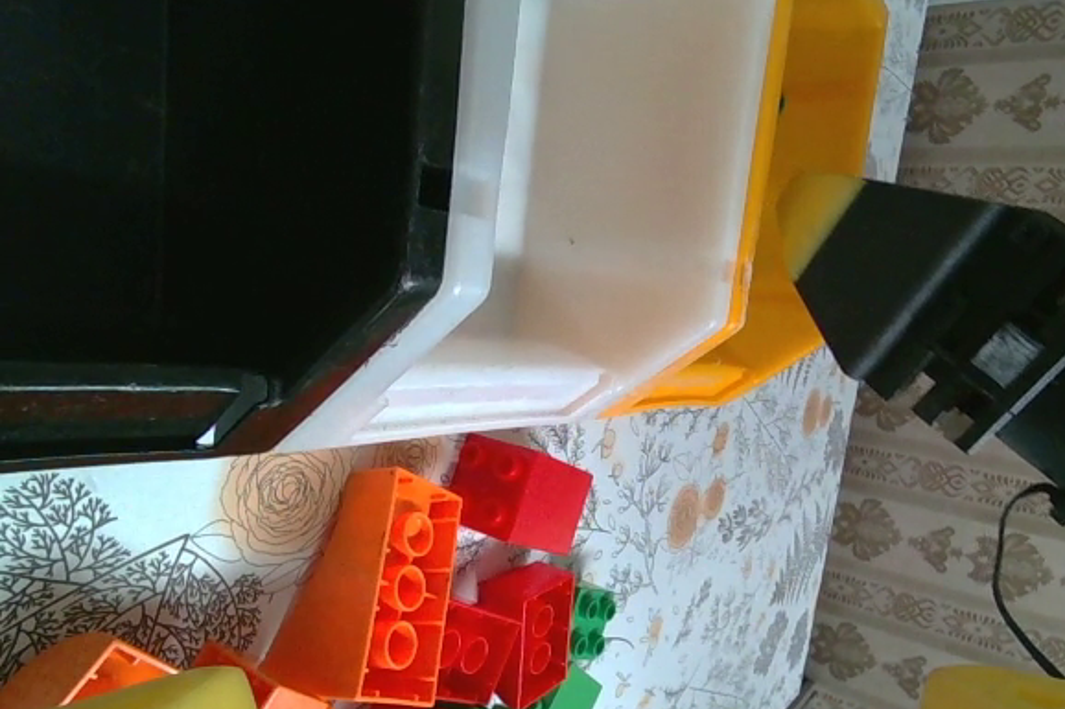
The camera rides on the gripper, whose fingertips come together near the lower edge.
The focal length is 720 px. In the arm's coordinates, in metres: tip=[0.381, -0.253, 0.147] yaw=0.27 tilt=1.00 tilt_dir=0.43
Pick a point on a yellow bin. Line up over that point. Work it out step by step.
Yellow bin: pixel (830, 30)
Where the gripper would land: (127, 492)
Error right in the picture ≈ 0.267 m
Error up in the picture ≈ 0.126 m
Picture right, in the arm's axes = (cos(yaw), sin(yaw)) = (cos(0.27), sin(0.27)) = (0.964, 0.267)
Picture up, in the arm's axes = (-sin(yaw), cos(yaw)) = (-0.267, 0.964)
Move = error right × picture right + error up × picture up = 0.267 × (0.964, 0.267) + 0.126 × (-0.267, 0.964) = (0.224, 0.193) m
Target = tip + move = (0.381, -0.253) + (0.224, 0.193) = (0.605, -0.060) m
Length of the move = √(0.224² + 0.193²) = 0.296 m
Lined up already (within 0.02 m)? 0.296 ≥ 0.02, so no
